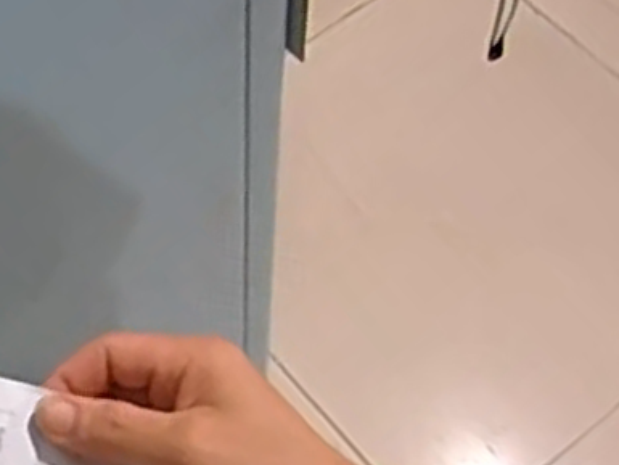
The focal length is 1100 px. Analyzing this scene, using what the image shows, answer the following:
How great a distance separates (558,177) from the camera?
1.84 meters

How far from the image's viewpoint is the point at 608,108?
1.94m

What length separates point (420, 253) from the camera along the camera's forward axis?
5.849ft

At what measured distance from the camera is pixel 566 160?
1856 mm

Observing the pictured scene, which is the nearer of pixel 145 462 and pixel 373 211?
pixel 145 462

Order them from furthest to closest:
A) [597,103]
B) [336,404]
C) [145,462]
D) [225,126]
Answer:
[597,103] > [336,404] > [225,126] > [145,462]

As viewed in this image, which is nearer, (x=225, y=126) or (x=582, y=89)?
(x=225, y=126)

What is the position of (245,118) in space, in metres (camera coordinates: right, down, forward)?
(-0.044, -0.077, 0.745)

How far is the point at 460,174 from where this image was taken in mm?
1821

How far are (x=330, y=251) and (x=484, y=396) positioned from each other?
0.33 metres

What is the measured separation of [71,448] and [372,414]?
1.29 meters

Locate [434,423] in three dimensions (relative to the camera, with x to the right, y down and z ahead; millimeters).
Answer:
(190, 293, 1714)

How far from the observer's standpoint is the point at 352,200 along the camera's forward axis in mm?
1771

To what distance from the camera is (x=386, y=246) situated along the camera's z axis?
176.4 centimetres

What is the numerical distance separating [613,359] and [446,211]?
0.35 m

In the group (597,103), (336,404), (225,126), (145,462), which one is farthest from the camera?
(597,103)

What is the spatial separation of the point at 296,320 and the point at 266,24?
102.4 centimetres

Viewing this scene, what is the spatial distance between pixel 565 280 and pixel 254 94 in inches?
46.38

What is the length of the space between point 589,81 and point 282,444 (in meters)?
1.70

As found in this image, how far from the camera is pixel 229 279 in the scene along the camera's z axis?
0.85 meters

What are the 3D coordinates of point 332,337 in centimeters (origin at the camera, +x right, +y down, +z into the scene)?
(3.4, 16.0, 170.2)

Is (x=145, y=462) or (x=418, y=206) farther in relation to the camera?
(x=418, y=206)

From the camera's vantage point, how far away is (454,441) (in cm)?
169.0
